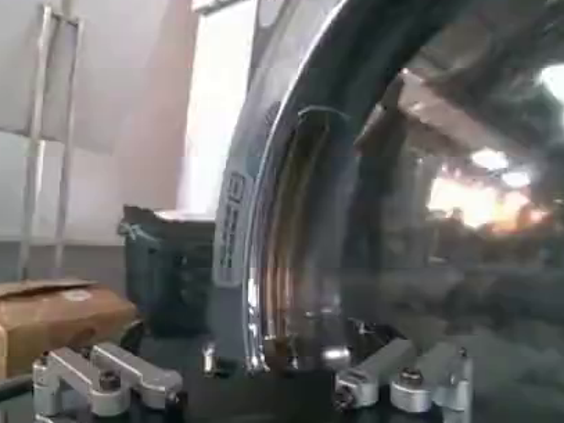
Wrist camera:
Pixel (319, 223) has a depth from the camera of 0.34 m.
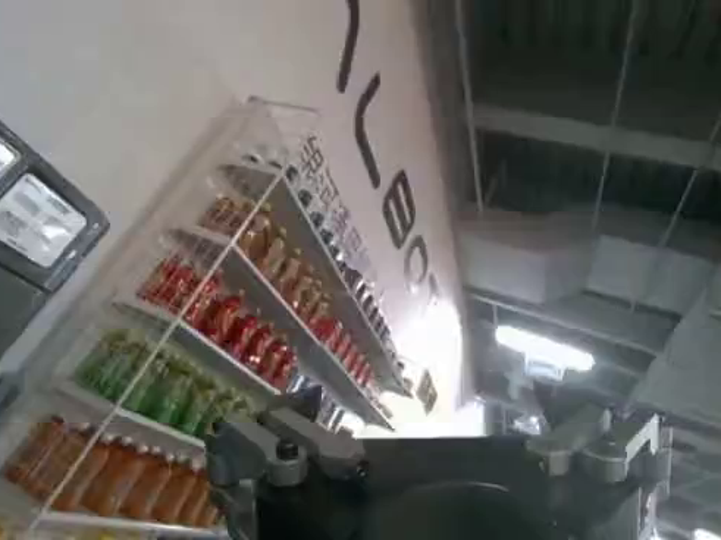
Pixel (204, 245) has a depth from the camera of 1.78 m.
